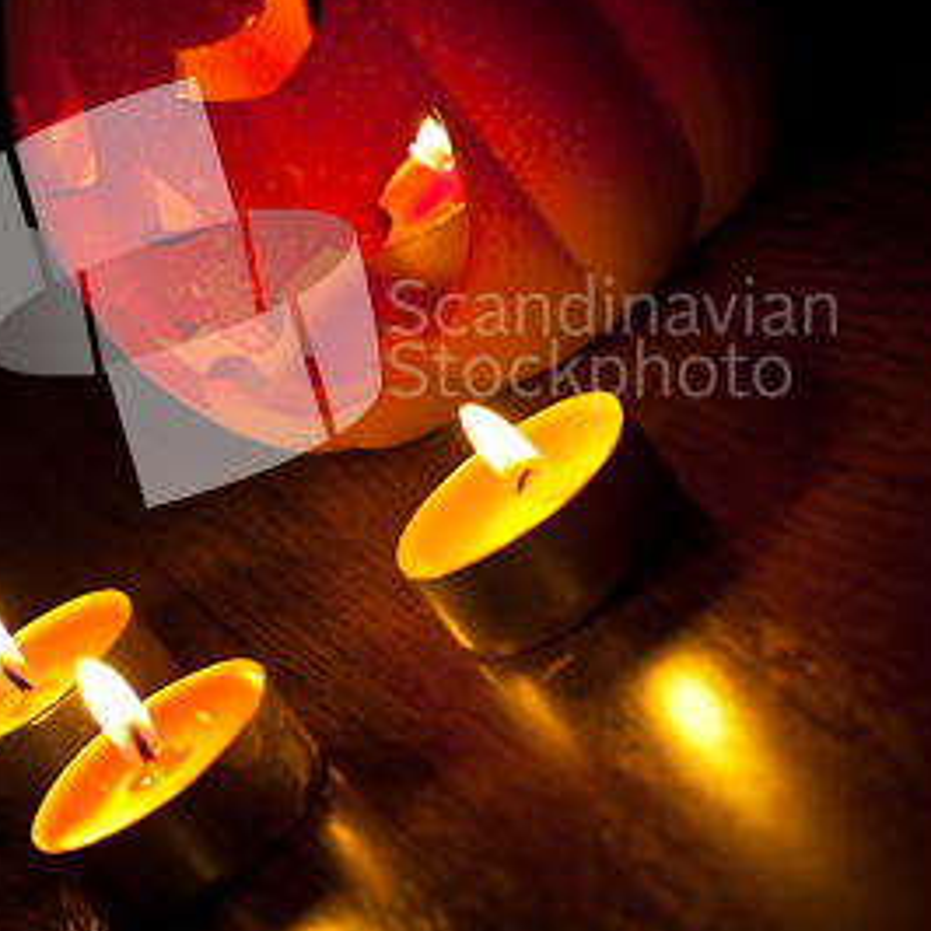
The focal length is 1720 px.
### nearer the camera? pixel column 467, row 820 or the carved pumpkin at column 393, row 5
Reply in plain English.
Of pixel column 467, row 820 and the carved pumpkin at column 393, row 5, the one in front from the camera's view is pixel column 467, row 820.

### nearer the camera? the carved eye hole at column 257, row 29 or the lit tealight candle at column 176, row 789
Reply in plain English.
Of the carved eye hole at column 257, row 29 and the lit tealight candle at column 176, row 789, the one in front from the camera's view is the lit tealight candle.

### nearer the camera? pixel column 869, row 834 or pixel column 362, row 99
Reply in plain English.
Of pixel column 869, row 834 and pixel column 362, row 99, the one in front from the camera's view is pixel column 869, row 834.

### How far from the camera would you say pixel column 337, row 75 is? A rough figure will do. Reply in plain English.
From where the picture was taken, pixel column 337, row 75 is about 10 in away.

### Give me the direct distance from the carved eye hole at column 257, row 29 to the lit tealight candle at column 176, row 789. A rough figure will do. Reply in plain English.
Measured in 3D, the distance from the carved eye hole at column 257, row 29 to the lit tealight candle at column 176, row 789 is 5 in.

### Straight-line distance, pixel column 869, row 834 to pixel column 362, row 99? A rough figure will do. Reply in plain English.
The real-world distance between pixel column 869, row 834 and pixel column 362, row 99 is approximately 5 in.

